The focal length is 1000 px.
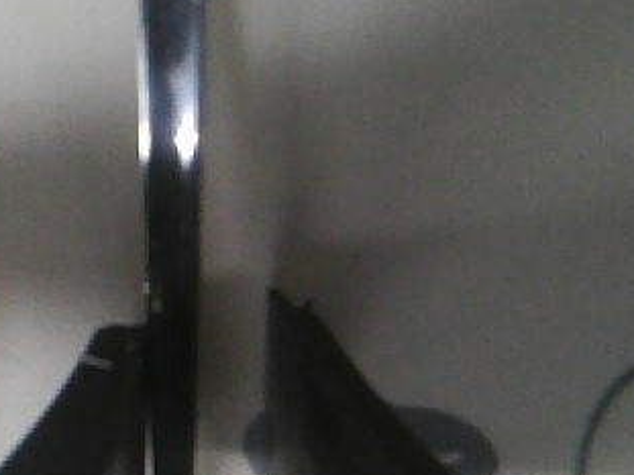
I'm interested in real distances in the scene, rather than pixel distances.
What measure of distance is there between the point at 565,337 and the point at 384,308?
0.02 metres

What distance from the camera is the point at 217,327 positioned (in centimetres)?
13.2

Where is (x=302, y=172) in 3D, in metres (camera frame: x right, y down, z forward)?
(-0.002, -0.008, 0.123)

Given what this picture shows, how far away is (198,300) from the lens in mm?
130

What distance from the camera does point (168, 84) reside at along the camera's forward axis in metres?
0.12

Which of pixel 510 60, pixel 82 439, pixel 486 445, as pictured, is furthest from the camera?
pixel 486 445

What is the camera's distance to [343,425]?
0.09m

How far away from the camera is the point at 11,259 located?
0.418ft

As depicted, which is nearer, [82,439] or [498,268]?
[82,439]

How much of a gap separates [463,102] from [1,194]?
2.29 inches

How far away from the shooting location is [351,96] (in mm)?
120

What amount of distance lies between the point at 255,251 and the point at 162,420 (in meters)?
0.03

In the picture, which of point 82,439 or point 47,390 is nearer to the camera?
point 82,439

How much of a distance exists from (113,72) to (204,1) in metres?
0.01

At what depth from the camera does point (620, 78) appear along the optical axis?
11.8 cm

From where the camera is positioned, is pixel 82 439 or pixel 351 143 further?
pixel 351 143

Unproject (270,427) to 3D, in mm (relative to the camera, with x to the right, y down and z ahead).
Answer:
(-6, 23, 127)

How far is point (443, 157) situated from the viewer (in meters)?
0.12

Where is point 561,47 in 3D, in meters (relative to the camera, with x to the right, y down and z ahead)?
(0.028, -0.022, 0.117)

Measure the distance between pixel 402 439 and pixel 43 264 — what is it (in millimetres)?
58

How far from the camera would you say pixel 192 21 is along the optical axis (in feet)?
0.37

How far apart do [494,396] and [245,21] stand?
0.06 meters

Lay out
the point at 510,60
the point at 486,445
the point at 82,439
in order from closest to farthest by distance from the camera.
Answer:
1. the point at 82,439
2. the point at 510,60
3. the point at 486,445
